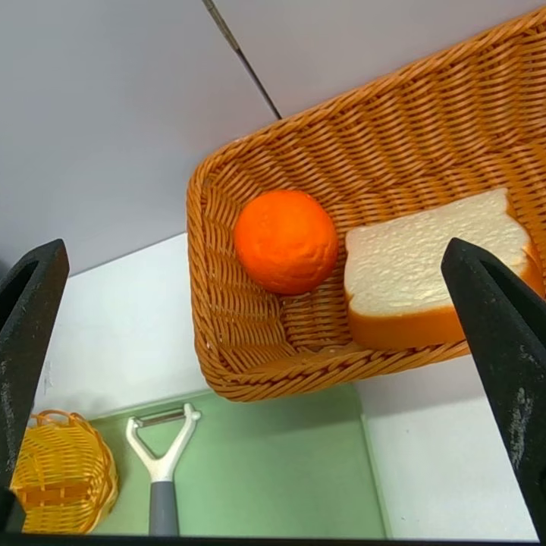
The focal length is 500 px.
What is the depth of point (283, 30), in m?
0.30
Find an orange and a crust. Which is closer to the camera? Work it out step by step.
Orange: pixel (286, 240), depth: about 33.4 cm
Crust: pixel (424, 328), depth: about 24.9 cm
Depths: 24.9 < 33.4
Closer to the camera: crust
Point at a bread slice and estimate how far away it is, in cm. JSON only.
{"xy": [397, 294], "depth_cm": 26.8}
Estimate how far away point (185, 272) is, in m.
0.48
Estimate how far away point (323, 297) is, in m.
0.38
